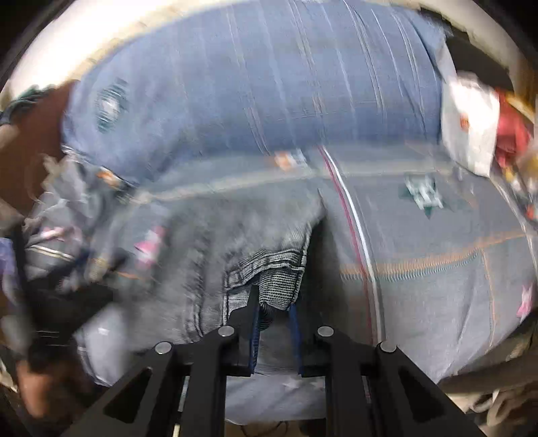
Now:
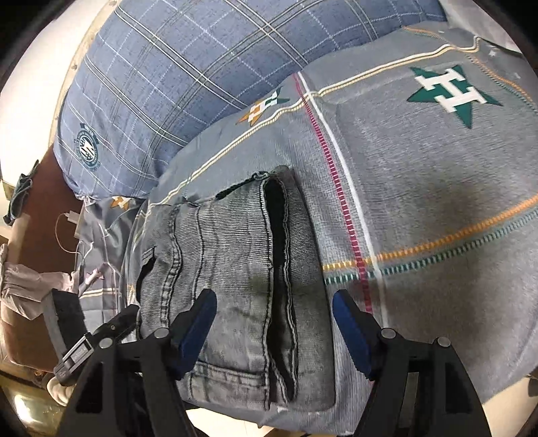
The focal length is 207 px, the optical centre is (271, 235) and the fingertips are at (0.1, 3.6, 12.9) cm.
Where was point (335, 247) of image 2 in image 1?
[349, 262]
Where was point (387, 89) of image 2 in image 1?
[388, 187]
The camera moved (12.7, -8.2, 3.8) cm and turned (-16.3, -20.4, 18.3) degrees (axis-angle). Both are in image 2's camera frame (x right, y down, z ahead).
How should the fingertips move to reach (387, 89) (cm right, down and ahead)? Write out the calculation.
In image 1: (388, 187)
Lens distortion: significant, but it mostly cancels in the depth
Without the rotation = (388, 187) rotated by (16.3, 20.4, -18.3) degrees = (505, 13)
Parallax in x = 505 − 387 = 118 px
Pixels from centre = 505 − 271 = 234 px
Depth = (focal length × move right − pixels from centre × move ahead) / parallax = (207 × 12.7 − 234 × 3.8) / 118 = (2628.9 − 889.2) / 118 = 1739.7 / 118 = 14.7 cm
Right of the camera ≈ 11.8 cm
Down from the camera ≈ -15.0 cm
From the fingertips = (right, down, depth) − fingertips = (11.8, -15.0, 14.7) − (0.1, 3.6, 12.9) = (11.7, -18.6, 1.8) cm
Between the fingers? no
